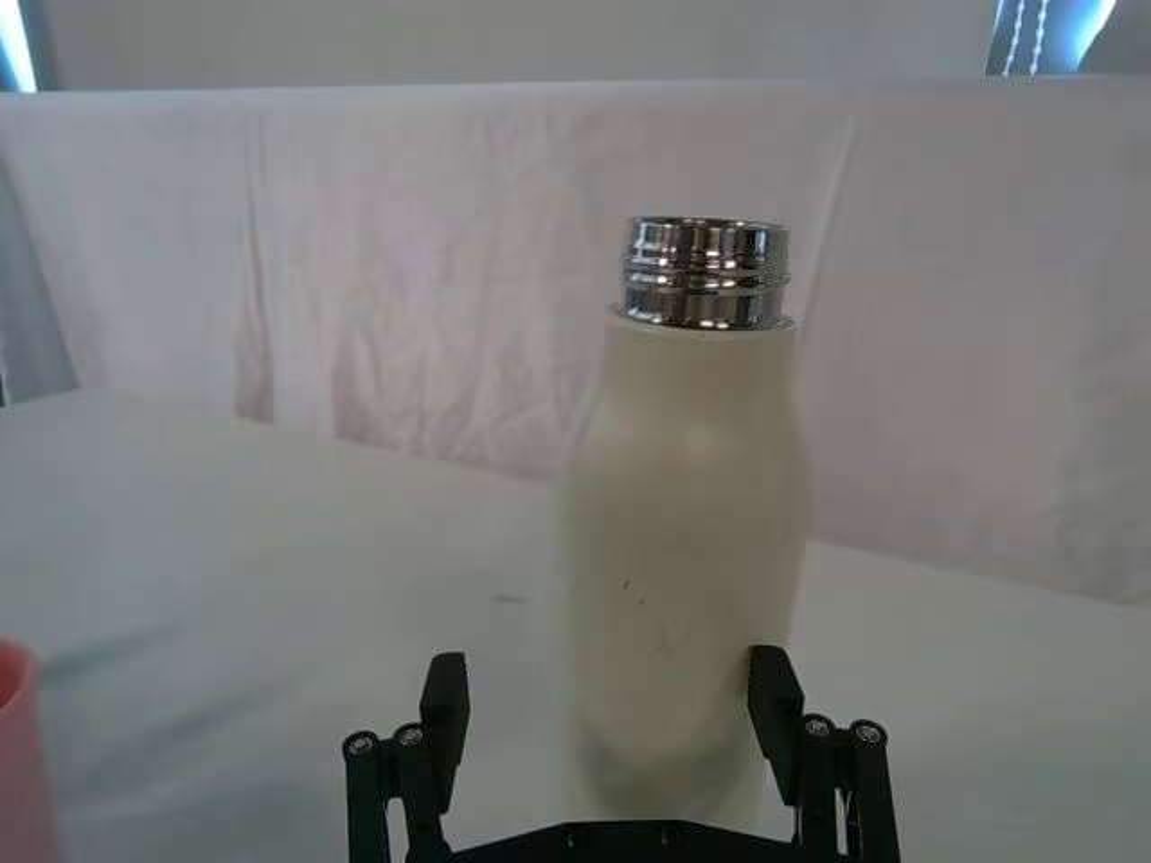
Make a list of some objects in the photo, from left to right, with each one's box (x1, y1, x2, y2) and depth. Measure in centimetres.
- white curtain: [0, 77, 1151, 601], 63.1 cm
- cream metal bottle: [561, 218, 807, 831], 14.9 cm

